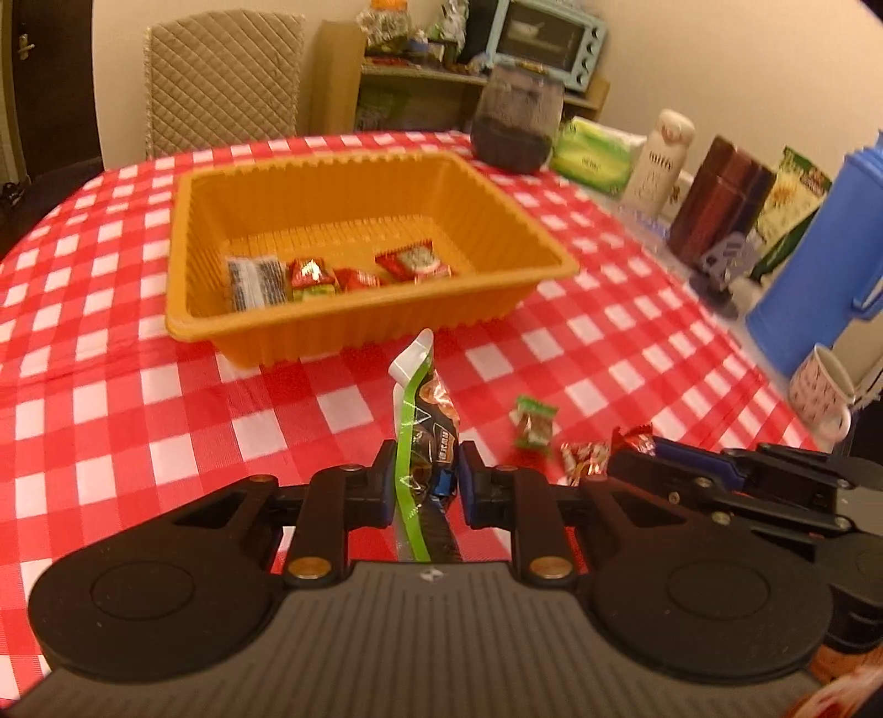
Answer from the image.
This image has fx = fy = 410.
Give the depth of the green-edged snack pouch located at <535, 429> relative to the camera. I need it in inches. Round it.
About 10 in.

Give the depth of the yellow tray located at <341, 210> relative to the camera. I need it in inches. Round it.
About 15 in.

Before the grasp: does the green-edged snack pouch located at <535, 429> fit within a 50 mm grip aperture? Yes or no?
Yes.

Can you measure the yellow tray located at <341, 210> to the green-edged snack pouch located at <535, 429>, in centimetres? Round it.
About 28 cm.

